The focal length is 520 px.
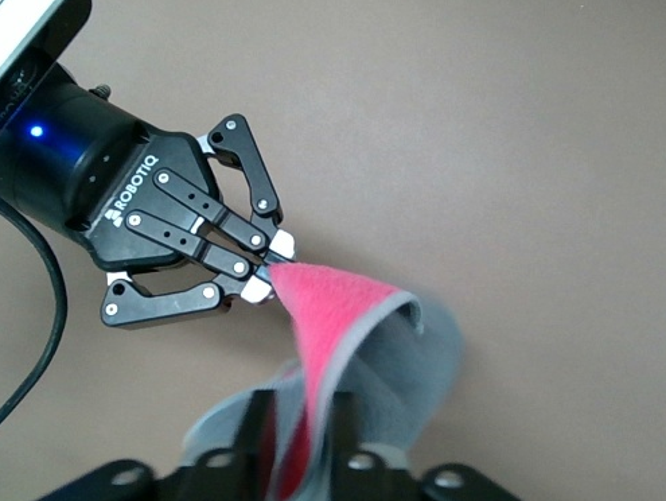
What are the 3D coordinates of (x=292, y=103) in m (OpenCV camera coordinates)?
(-0.040, -0.145, 0.508)

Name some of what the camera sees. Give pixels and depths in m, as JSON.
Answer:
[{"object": "towel", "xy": [311, 291], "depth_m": 0.185}]

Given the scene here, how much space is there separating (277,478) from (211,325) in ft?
1.251

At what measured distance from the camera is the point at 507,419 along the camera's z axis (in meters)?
0.461

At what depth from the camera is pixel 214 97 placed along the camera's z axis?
524 millimetres

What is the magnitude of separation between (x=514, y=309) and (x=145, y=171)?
33.7 cm

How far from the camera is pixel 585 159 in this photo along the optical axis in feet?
1.495

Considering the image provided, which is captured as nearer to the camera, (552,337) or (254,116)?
(552,337)

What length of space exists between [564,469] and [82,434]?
460 mm

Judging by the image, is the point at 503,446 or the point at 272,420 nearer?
the point at 272,420

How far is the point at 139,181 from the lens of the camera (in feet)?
0.876

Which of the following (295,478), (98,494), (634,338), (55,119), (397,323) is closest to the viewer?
(98,494)

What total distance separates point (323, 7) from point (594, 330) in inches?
15.51

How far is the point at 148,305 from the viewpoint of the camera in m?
0.268

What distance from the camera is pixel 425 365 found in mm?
223

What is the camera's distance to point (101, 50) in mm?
551

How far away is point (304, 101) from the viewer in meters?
0.506

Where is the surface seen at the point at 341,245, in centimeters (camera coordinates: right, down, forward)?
(0.8, -0.5, 49.3)
